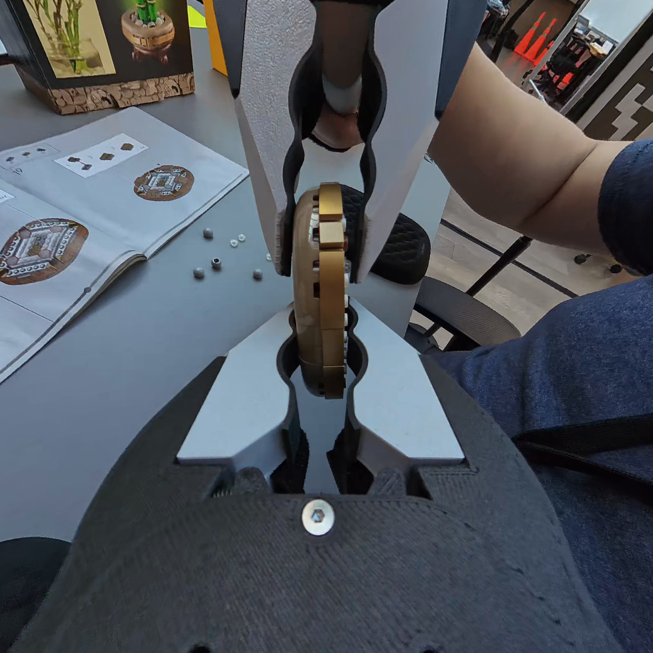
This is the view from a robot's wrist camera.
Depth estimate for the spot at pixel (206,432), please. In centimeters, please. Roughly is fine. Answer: 7 cm
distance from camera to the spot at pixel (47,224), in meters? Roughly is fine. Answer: 0.24 m
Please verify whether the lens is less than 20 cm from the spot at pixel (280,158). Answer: yes
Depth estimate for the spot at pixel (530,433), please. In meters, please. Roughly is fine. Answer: 0.16 m
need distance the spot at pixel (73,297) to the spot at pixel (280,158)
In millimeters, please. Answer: 228 mm
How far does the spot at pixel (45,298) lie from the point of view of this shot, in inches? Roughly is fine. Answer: 9 in
